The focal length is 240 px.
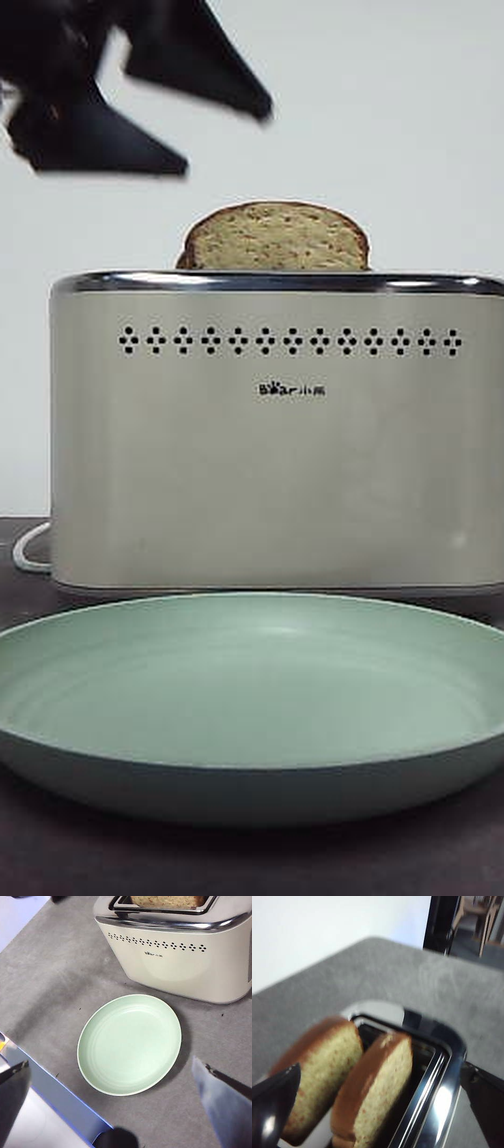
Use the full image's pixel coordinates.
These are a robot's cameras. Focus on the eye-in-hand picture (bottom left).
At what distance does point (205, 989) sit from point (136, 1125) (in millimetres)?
239

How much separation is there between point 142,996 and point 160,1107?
20.8cm

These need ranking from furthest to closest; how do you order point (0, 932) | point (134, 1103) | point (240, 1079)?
1. point (0, 932)
2. point (134, 1103)
3. point (240, 1079)

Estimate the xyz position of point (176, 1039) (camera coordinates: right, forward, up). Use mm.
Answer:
(83, 399, -28)

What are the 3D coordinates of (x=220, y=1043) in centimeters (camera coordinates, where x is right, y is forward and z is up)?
(15.0, 38.5, -3.5)

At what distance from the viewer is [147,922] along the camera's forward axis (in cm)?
32.0

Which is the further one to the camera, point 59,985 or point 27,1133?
point 59,985

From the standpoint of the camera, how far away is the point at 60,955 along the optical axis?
2.227 feet

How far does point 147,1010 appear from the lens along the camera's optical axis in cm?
46.3

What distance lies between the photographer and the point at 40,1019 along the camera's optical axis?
0.57m

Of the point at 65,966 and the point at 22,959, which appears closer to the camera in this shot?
the point at 65,966

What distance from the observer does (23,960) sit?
74.1cm

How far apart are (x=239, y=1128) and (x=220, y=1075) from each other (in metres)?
0.02

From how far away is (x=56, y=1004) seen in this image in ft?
1.91

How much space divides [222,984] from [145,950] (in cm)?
12.6

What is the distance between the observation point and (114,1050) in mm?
450

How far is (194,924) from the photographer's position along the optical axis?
28.6cm
